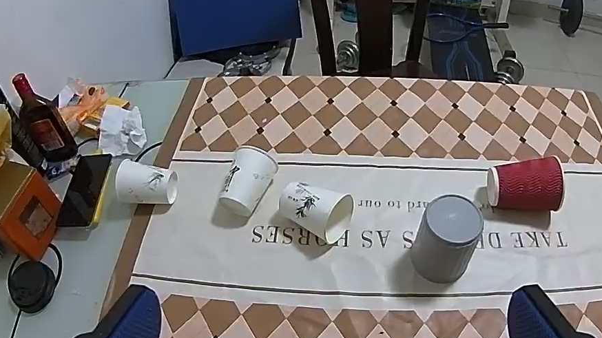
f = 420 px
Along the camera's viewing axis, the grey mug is 47 centimeters out.
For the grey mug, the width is 7 centimeters.
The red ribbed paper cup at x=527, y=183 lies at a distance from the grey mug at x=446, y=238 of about 18 centimeters.
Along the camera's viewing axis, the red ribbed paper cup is 55 centimeters out.
